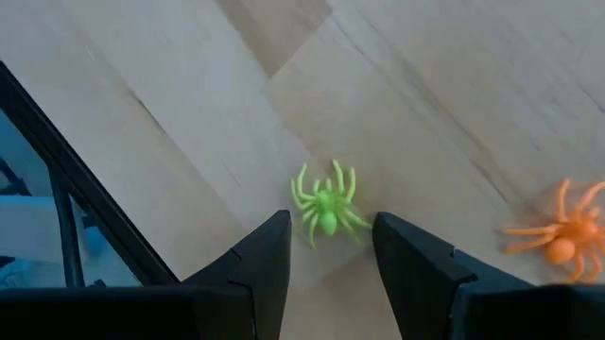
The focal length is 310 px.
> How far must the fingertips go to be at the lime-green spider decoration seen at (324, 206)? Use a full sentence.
Measured at the fingertips, my distance to the lime-green spider decoration seen at (324, 206) is 0.7 centimeters.
